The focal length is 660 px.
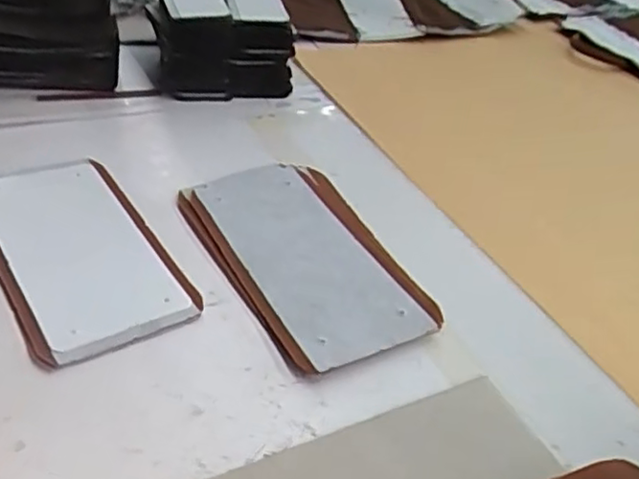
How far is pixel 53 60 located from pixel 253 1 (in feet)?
0.779

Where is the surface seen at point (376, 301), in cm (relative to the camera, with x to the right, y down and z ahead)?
(4.6, 5.1, 53.8)

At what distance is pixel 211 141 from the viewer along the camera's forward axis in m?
0.738

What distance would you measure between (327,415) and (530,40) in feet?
2.702

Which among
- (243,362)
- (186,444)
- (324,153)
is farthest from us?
(324,153)

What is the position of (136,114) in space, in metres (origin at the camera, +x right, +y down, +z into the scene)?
(-0.208, -0.142, 0.748)

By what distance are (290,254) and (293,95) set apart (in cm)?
30.7

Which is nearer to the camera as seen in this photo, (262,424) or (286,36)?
(262,424)

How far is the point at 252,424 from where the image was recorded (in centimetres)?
45.1

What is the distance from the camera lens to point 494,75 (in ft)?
3.582

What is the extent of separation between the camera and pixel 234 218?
60.9 centimetres

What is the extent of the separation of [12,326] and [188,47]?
0.423m

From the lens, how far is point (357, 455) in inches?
17.08

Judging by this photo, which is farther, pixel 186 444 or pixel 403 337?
pixel 403 337

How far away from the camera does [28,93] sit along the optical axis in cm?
74.8

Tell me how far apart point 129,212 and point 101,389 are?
0.203m

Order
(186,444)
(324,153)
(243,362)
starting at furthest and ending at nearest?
(324,153), (243,362), (186,444)

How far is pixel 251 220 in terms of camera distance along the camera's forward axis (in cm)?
61.0

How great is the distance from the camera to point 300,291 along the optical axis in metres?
0.542

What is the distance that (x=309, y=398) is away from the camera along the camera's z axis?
1.548 ft

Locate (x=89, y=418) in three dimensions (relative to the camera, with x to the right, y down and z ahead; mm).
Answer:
(-152, 118, 438)

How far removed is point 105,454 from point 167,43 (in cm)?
53.3

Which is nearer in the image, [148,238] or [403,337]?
[403,337]
